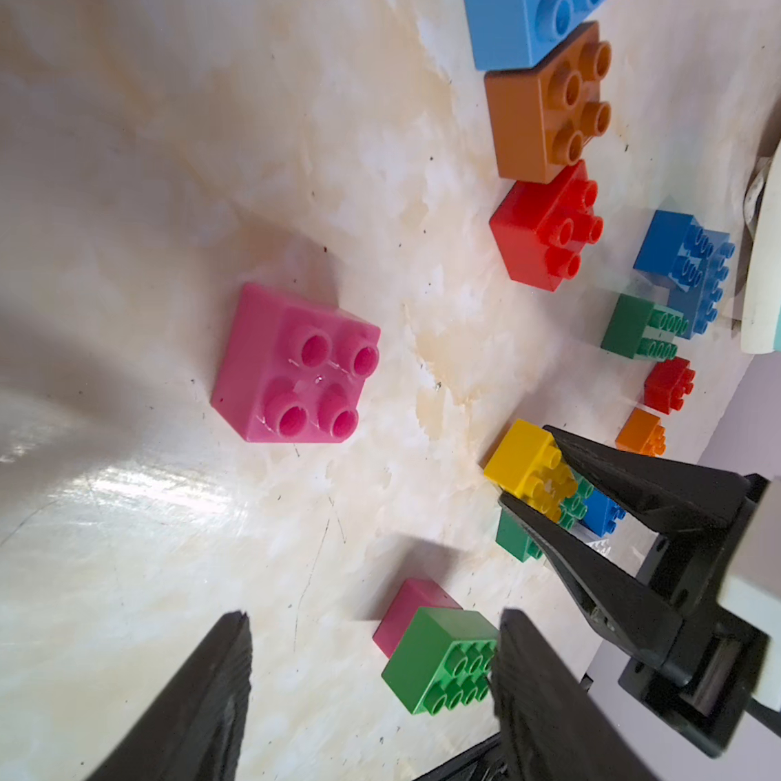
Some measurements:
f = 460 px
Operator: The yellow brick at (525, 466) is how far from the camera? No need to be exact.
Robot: 21 centimetres
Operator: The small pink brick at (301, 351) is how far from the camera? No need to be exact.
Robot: 10 centimetres
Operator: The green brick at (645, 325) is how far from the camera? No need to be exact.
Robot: 26 centimetres
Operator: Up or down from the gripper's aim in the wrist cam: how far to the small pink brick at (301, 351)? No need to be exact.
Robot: Up 5 centimetres
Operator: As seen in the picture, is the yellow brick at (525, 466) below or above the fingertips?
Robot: Above
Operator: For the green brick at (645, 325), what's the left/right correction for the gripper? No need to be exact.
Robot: Right 15 centimetres
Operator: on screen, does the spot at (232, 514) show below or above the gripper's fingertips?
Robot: Above
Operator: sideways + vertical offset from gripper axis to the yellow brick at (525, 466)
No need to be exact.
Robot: Right 7 centimetres, down 4 centimetres
